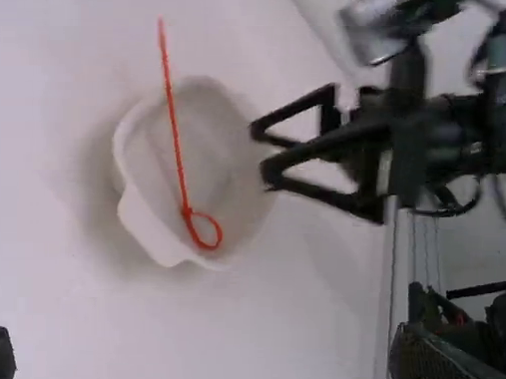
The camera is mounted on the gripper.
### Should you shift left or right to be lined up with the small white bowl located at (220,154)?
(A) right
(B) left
(A)

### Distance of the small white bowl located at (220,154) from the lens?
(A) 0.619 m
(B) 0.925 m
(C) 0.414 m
(C)

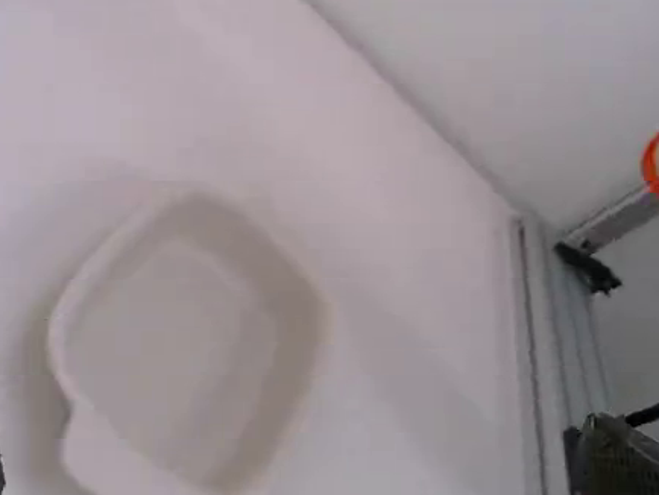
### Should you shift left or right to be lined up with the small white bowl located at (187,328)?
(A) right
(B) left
(B)

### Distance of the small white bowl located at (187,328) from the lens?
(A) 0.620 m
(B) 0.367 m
(B)

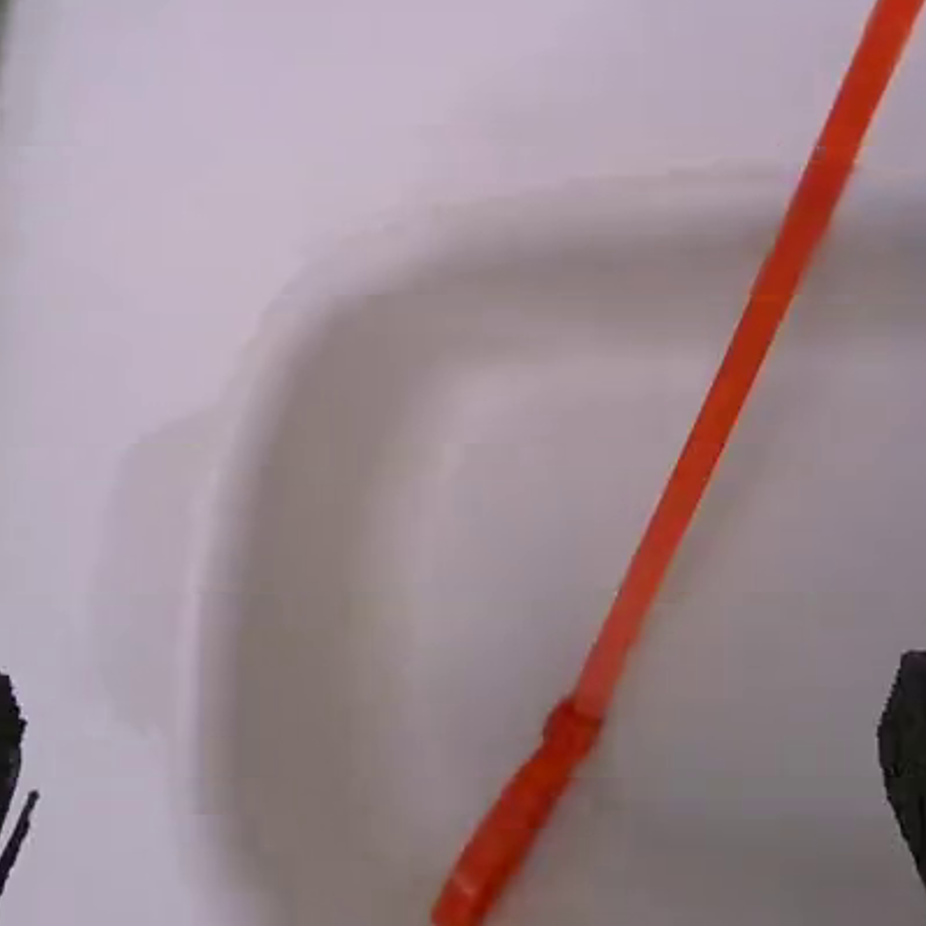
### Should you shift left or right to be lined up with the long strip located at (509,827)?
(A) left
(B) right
(B)

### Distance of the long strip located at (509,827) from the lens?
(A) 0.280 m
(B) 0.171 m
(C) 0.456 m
(B)

